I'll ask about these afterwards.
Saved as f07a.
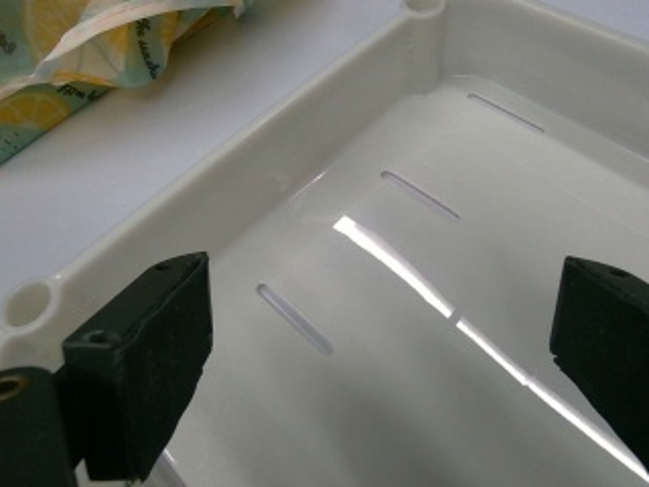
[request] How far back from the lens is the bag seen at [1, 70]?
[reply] 19.0cm
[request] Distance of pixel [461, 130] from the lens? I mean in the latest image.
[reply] 17.2cm
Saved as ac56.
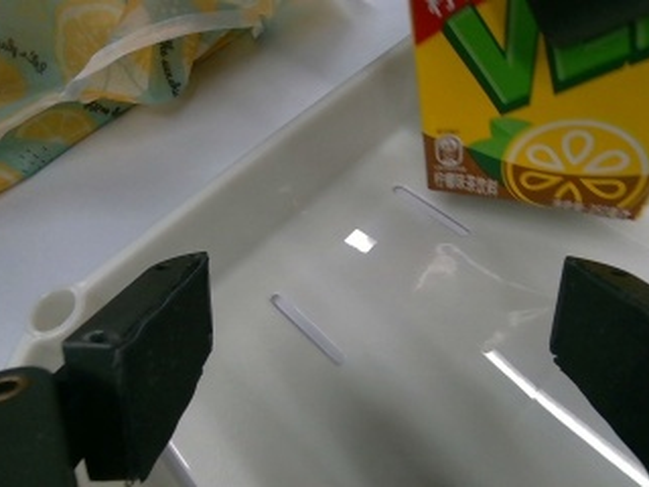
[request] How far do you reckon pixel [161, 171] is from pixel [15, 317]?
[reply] 7.9cm
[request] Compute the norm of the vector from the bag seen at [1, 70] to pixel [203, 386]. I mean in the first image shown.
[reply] 16.3cm
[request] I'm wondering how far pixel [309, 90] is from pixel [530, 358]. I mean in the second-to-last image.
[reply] 10.8cm
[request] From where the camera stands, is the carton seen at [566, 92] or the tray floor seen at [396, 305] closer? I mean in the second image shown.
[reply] The carton
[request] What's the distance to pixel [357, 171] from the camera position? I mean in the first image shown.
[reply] 16.9cm
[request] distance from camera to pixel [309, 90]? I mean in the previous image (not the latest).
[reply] 14.5cm
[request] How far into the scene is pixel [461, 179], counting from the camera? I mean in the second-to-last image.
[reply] 16.1cm
